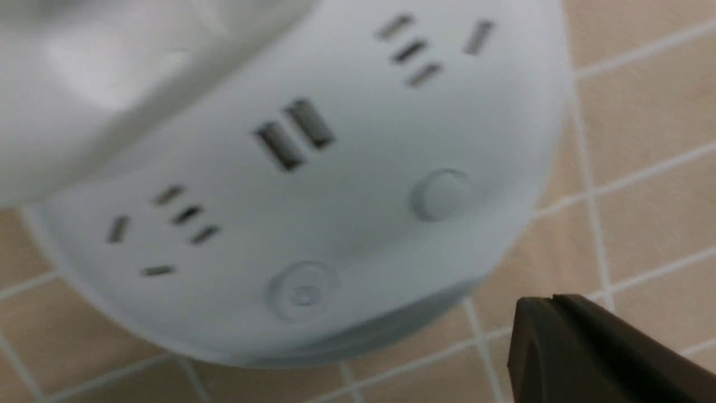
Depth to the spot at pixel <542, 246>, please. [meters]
Roughly 0.156 m.

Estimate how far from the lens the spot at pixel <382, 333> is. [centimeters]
Approximately 13.1 cm.

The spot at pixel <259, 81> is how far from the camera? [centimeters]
10.8 cm.

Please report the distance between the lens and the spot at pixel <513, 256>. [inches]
Somewhere near 6.1 in.

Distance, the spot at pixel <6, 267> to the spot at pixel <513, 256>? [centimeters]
It comes to 14.3 cm.

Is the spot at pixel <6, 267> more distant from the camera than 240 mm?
Nope

